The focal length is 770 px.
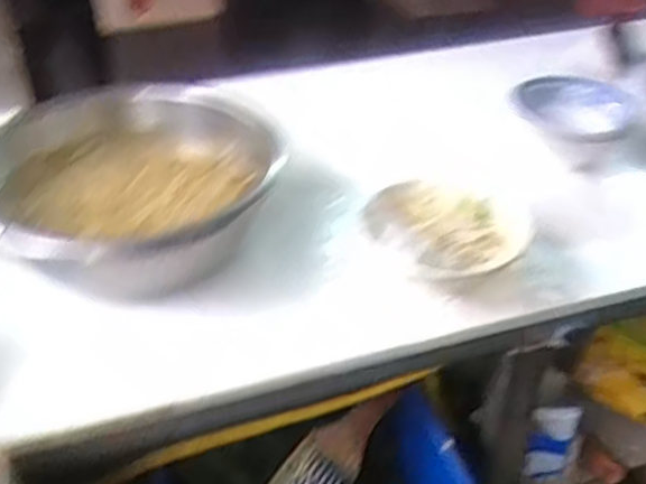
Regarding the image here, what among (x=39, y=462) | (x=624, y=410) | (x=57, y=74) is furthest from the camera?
(x=57, y=74)

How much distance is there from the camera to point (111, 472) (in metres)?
0.799

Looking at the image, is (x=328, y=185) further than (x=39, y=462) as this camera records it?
Yes

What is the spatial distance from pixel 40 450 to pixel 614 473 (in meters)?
0.799

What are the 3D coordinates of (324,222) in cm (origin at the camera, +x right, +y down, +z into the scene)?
(0.2, -2.8, 111.6)

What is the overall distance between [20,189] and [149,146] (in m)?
0.182

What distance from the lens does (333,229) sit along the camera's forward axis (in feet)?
3.685

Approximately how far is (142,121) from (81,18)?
1229 millimetres

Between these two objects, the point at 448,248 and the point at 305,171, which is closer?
the point at 448,248

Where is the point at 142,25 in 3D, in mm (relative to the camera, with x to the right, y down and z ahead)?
(-505, -608, 2141)

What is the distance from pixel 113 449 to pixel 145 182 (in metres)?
0.369

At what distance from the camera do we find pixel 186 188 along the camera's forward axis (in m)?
1.007

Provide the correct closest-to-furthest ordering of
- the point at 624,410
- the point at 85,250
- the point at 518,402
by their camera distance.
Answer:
the point at 85,250 < the point at 518,402 < the point at 624,410

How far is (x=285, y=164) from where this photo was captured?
1.045 meters

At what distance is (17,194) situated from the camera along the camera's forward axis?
0.903 m

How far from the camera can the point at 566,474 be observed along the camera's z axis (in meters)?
1.094

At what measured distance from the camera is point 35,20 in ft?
6.570

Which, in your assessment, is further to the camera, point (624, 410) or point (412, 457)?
point (624, 410)

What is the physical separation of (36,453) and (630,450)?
85.2 cm

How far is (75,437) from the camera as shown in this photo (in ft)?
2.448

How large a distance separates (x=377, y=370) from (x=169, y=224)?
0.964ft

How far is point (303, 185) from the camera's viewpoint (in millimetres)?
1068

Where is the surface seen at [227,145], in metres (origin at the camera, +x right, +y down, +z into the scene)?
(-0.132, -0.133, 1.050)
